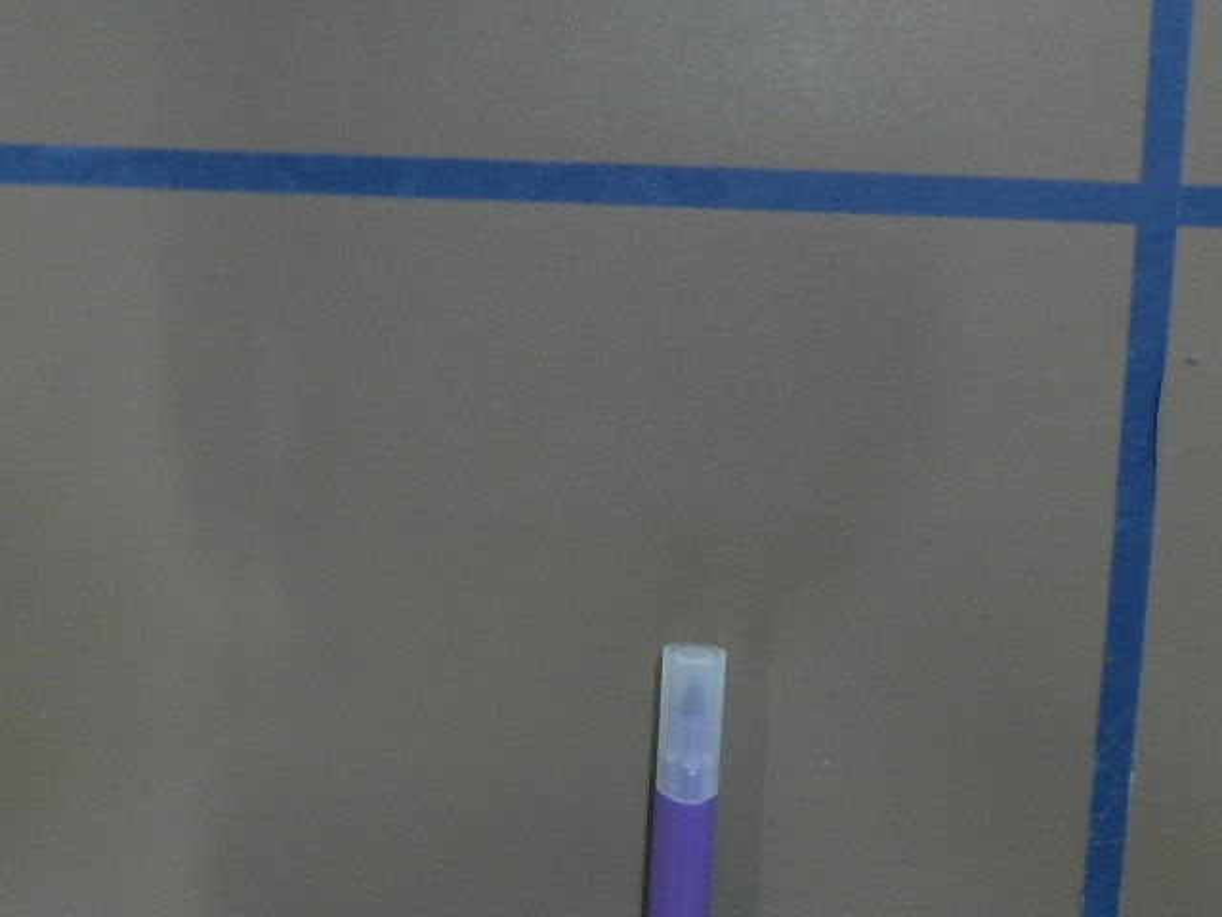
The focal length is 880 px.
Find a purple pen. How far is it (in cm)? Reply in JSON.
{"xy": [694, 669], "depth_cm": 20.7}
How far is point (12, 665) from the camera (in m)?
0.21
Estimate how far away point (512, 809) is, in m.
0.21
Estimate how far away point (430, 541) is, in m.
0.21
